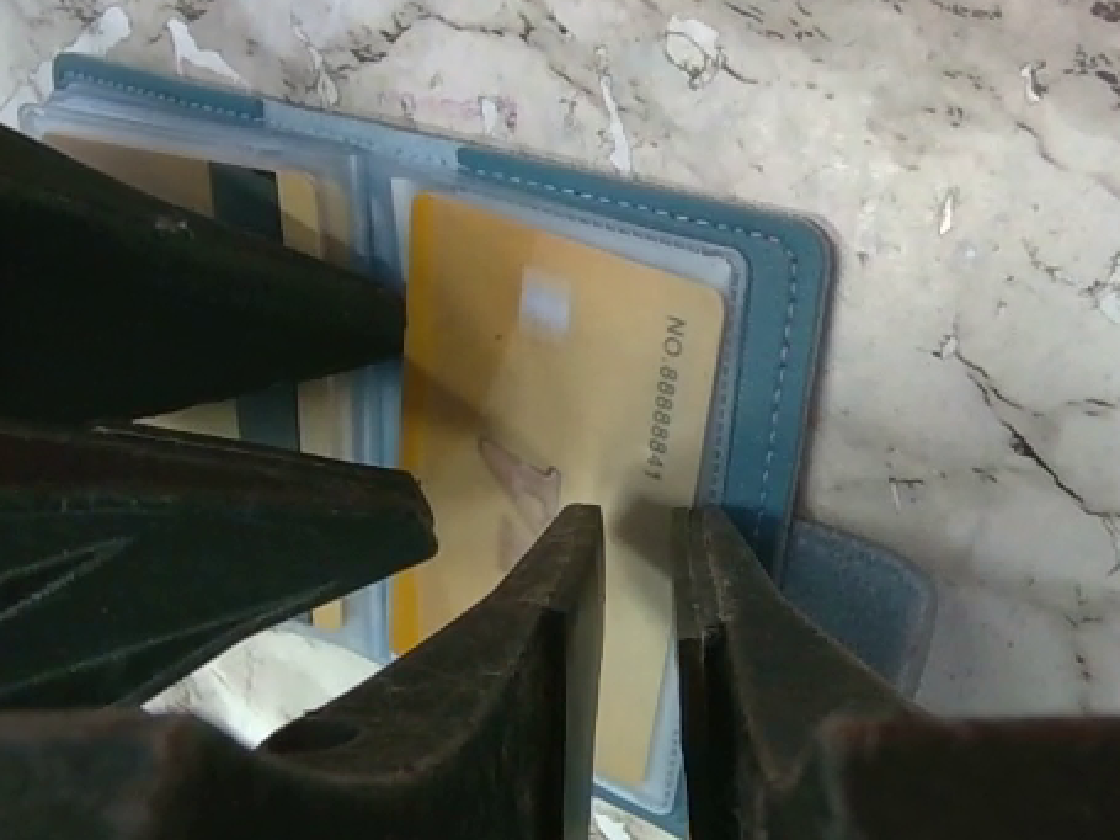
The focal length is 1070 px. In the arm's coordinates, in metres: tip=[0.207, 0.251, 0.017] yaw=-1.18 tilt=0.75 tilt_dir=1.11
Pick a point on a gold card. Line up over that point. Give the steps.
Gold card: pixel (564, 336)
Going straight down, the gripper lands at: (671, 505)
Error right in the picture ≈ -0.017 m
Error up in the picture ≈ 0.023 m
Picture right, in the arm's axes = (cos(yaw), sin(yaw)) = (cos(-1.18), sin(-1.18)) = (0.381, -0.925)
Picture up, in the arm's axes = (-sin(yaw), cos(yaw)) = (0.925, 0.381)
Move = error right × picture right + error up × picture up = -0.017 × (0.381, -0.925) + 0.023 × (0.925, 0.381) = (0.015, 0.024) m
New position = tip + move = (0.207, 0.251) + (0.015, 0.024) = (0.222, 0.275) m
Distance to move = √(0.015² + 0.024²) = 0.028 m
Lined up already (within 0.02 m)? 0.028 ≥ 0.02, so no
